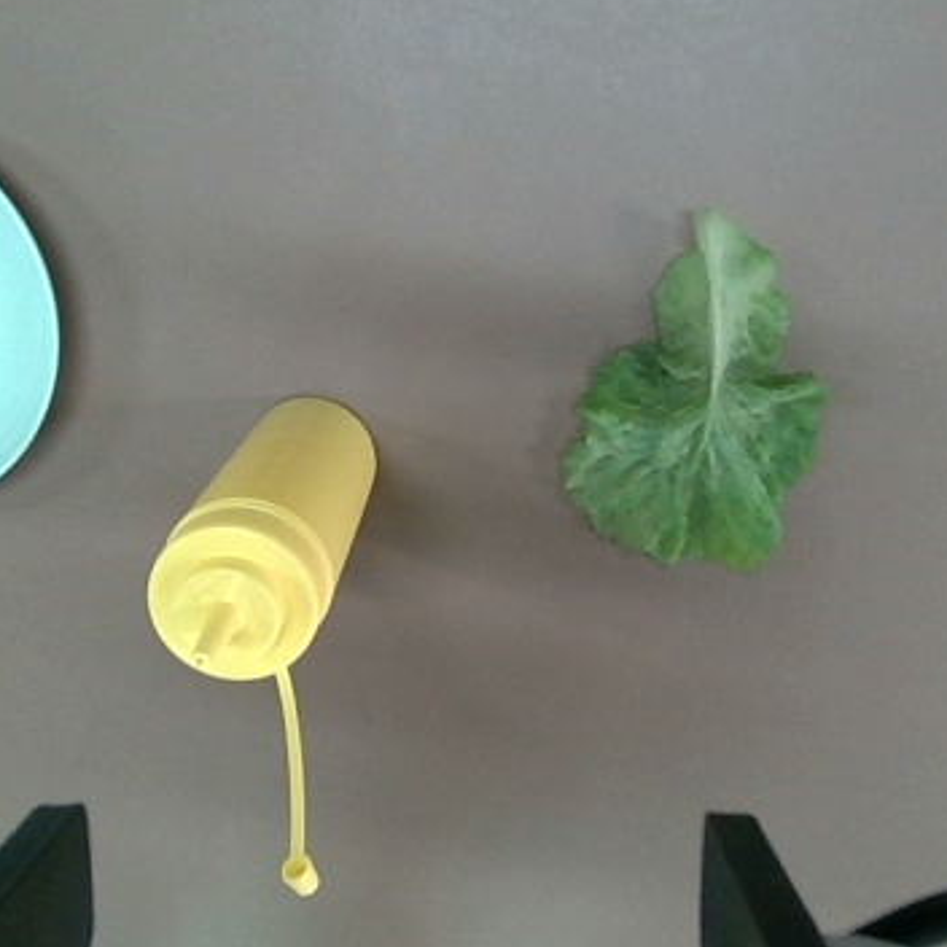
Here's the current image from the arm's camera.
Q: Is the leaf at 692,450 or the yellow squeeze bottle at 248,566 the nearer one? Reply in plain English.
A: Measured from the camera, the closer of the leaf at 692,450 and the yellow squeeze bottle at 248,566 is the yellow squeeze bottle.
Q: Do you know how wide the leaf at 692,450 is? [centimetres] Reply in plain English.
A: A gripper closing on the leaf at 692,450 needs an opening of about 10.7 cm.
